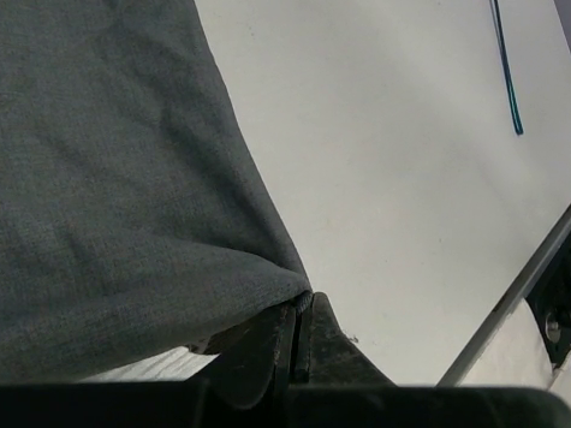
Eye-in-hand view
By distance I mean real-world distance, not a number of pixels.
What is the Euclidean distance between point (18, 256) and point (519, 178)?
41.6 centimetres.

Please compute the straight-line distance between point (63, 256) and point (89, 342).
3.1 centimetres.

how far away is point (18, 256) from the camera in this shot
15.8 centimetres.

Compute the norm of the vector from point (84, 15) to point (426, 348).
26.1 centimetres.

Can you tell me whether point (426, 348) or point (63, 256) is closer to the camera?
Point (63, 256).

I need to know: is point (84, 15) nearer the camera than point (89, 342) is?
No.

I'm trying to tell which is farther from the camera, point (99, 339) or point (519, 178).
Point (519, 178).

